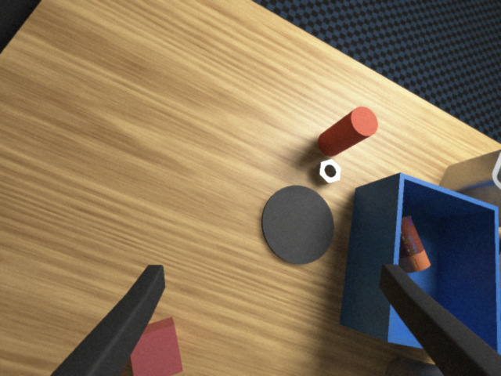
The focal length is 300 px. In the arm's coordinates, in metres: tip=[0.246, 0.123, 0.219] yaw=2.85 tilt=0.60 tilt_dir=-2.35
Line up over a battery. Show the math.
Battery: pixel (411, 248)
Going straight down, the gripper lands at: (213, 267)
Error right in the picture ≈ 0.220 m
Error up in the picture ≈ 0.019 m
Picture right, in the arm's axes = (cos(yaw), sin(yaw)) = (cos(2.85), sin(2.85)) = (-0.958, 0.287)
Picture up, in the arm's axes = (-sin(yaw), cos(yaw)) = (-0.287, -0.958)
Move = error right * picture right + error up * picture up = 0.220 * (-0.958, 0.287) + 0.019 * (-0.287, -0.958) = (-0.216, 0.045) m
Target = tip + move = (0.246, 0.123) + (-0.216, 0.045) = (0.030, 0.168) m
Distance to move = sqrt((-0.216)^2 + 0.045^2) = 0.221 m
Lined up to begin with (within 0.02 m)? 0.221 >= 0.02, so no
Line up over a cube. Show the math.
Cube: pixel (157, 351)
Going straight down, the gripper lands at: (213, 267)
Error right in the picture ≈ -0.050 m
Error up in the picture ≈ -0.064 m
Picture right, in the arm's axes = (cos(yaw), sin(yaw)) = (cos(2.85), sin(2.85)) = (-0.958, 0.287)
Picture up, in the arm's axes = (-sin(yaw), cos(yaw)) = (-0.287, -0.958)
Move = error right * picture right + error up * picture up = -0.050 * (-0.958, 0.287) + (-0.064) * (-0.287, -0.958) = (0.066, 0.047) m
Target = tip + move = (0.246, 0.123) + (0.066, 0.047) = (0.312, 0.170) m
Distance to move = sqrt(0.066^2 + 0.047^2) = 0.081 m
Lined up to begin with (within 0.02 m)? 0.081 >= 0.02, so no
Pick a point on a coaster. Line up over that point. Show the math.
Coaster: pixel (297, 225)
Going straight down, the gripper lands at: (213, 267)
Error right in the picture ≈ 0.094 m
Error up in the picture ≈ 0.045 m
Picture right, in the arm's axes = (cos(yaw), sin(yaw)) = (cos(2.85), sin(2.85)) = (-0.958, 0.287)
Picture up, in the arm's axes = (-sin(yaw), cos(yaw)) = (-0.287, -0.958)
Move = error right * picture right + error up * picture up = 0.094 * (-0.958, 0.287) + 0.045 * (-0.287, -0.958) = (-0.103, -0.016) m
Target = tip + move = (0.246, 0.123) + (-0.103, -0.016) = (0.143, 0.107) m
Distance to move = sqrt((-0.103)^2 + (-0.016)^2) = 0.104 m
Lined up to begin with (within 0.02 m)? 0.104 >= 0.02, so no
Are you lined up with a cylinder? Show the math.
Cylinder: pixel (348, 131)
Going straight down, the gripper lands at: (213, 267)
Error right in the picture ≈ 0.130 m
Error up in the picture ≈ 0.139 m
Picture right, in the arm's axes = (cos(yaw), sin(yaw)) = (cos(2.85), sin(2.85)) = (-0.958, 0.287)
Picture up, in the arm's axes = (-sin(yaw), cos(yaw)) = (-0.287, -0.958)
Move = error right * picture right + error up * picture up = 0.130 * (-0.958, 0.287) + 0.139 * (-0.287, -0.958) = (-0.164, -0.096) m
Target = tip + move = (0.246, 0.123) + (-0.164, -0.096) = (0.082, 0.027) m
Distance to move = sqrt((-0.164)^2 + (-0.096)^2) = 0.190 m
Lined up (within 0.02 m)? 0.190 >= 0.02, so no
